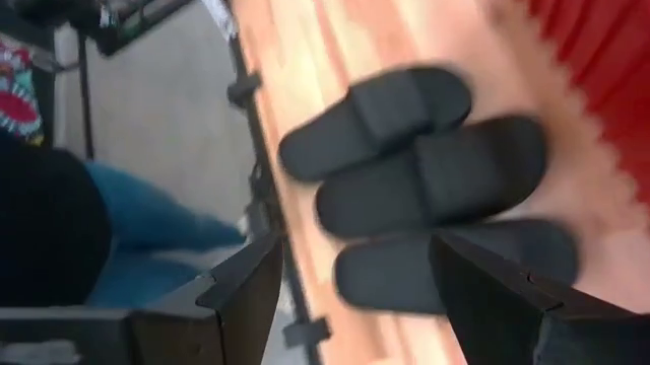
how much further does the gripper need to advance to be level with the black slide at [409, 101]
27.0 cm.
